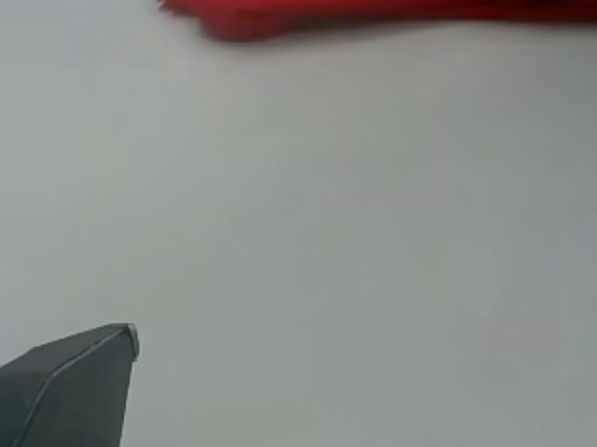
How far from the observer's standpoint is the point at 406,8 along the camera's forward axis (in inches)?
13.53

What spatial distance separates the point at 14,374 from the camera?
0.075m

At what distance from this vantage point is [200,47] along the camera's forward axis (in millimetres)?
365

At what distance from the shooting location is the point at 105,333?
3.71 inches

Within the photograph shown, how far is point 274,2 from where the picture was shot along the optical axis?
0.344 metres

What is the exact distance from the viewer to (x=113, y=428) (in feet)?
0.299
